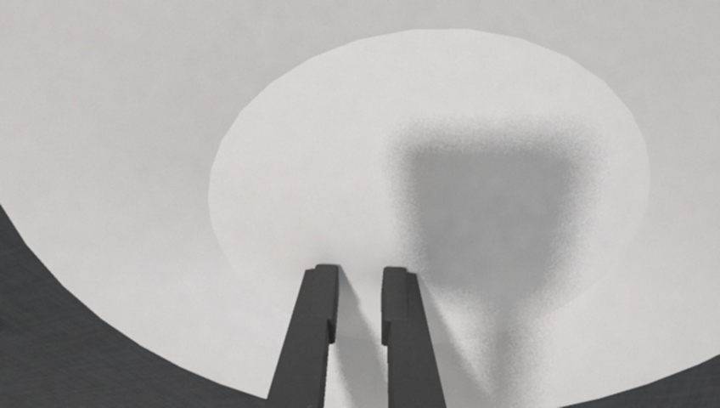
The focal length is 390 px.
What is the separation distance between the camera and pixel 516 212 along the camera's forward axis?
91mm

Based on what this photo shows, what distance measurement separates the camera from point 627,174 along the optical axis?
0.269ft

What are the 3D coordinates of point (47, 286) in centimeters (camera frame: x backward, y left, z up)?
(-12.7, 10.1, -2.7)

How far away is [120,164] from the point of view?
0.257ft

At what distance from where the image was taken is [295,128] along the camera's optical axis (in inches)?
3.08

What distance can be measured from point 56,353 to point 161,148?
13.8 cm

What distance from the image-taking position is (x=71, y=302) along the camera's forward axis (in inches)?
5.24

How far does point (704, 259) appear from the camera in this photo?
0.09m

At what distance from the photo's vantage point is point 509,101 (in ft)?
0.24

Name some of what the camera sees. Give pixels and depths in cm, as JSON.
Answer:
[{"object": "plate", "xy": [372, 168], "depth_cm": 8.4}]

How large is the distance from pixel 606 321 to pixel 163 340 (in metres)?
0.13

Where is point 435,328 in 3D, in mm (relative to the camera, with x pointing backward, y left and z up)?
(-126, -24, -40)

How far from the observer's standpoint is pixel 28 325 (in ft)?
0.48
